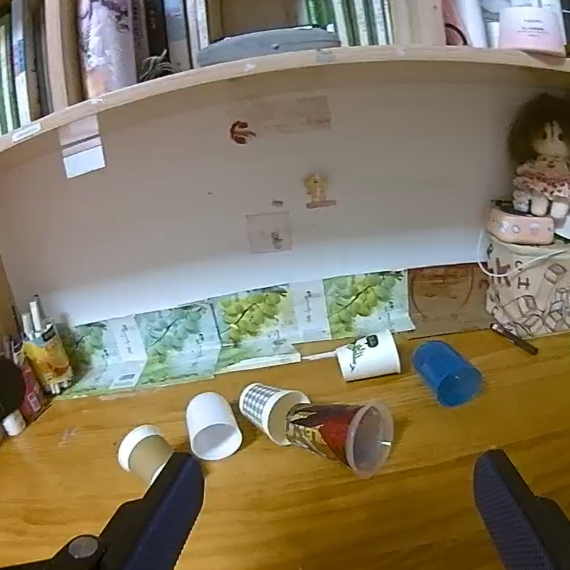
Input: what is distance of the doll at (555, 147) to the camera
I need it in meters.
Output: ~0.598 meters
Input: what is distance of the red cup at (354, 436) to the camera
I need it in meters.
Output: ~0.442 meters
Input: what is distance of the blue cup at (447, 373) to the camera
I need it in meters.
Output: ~0.558 meters
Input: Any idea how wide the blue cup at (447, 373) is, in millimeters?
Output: ~63 millimeters
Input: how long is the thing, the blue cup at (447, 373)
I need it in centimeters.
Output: ~10.6 centimeters
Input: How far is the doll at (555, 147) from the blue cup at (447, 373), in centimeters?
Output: ~42.7 centimeters
